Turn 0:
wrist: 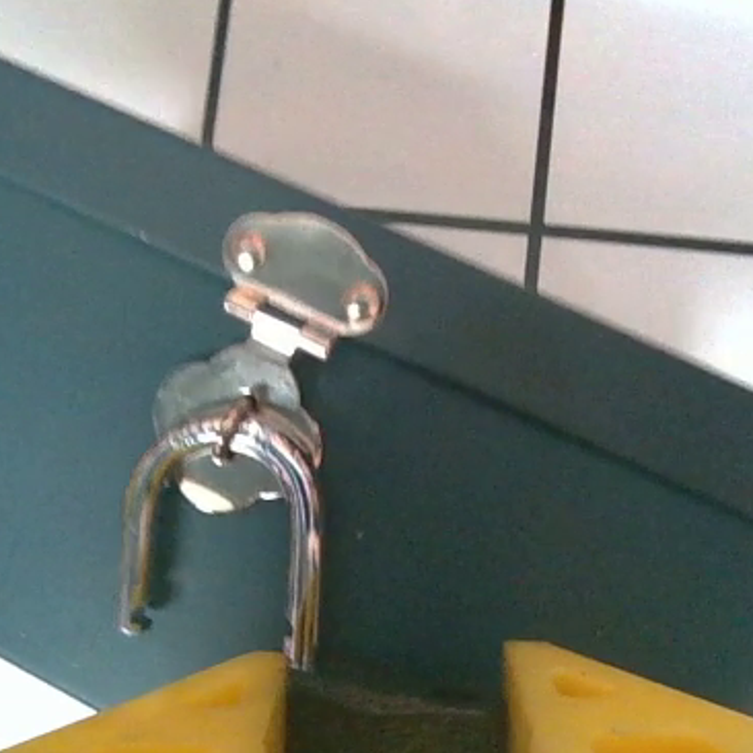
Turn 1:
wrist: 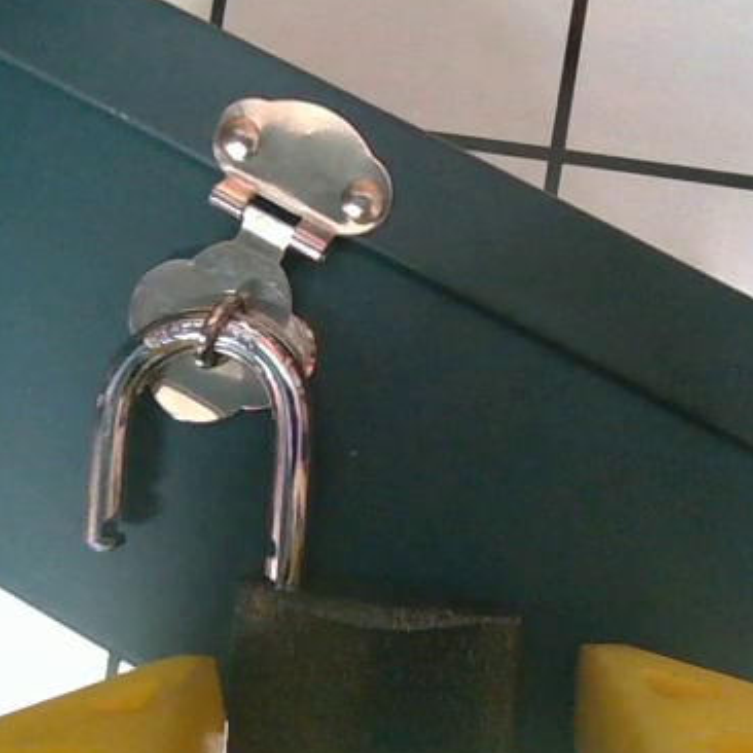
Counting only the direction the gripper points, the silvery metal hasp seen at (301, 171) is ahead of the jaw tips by 32mm.
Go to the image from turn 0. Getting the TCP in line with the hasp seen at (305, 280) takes 12mm to the left and 37mm up.
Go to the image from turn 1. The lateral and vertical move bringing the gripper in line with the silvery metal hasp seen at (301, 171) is 11mm to the left and 53mm up.
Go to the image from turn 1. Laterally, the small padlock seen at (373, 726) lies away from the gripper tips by 2mm to the left.
